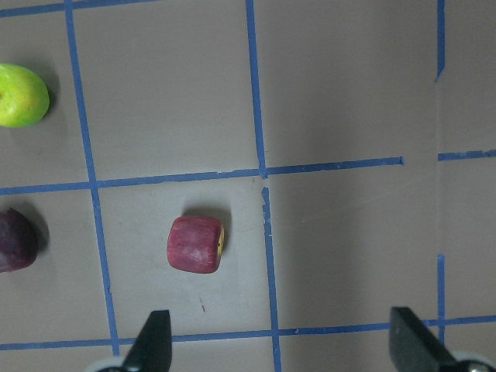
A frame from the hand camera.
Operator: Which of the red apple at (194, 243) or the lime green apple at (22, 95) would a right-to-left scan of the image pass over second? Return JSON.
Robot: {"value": "the lime green apple"}
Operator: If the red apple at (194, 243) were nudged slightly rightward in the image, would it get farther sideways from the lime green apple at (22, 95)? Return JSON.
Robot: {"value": "yes"}
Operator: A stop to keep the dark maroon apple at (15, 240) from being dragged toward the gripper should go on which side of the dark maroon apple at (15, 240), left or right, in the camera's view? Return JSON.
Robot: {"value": "right"}
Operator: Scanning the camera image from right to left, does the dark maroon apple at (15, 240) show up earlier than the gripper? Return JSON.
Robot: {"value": "no"}
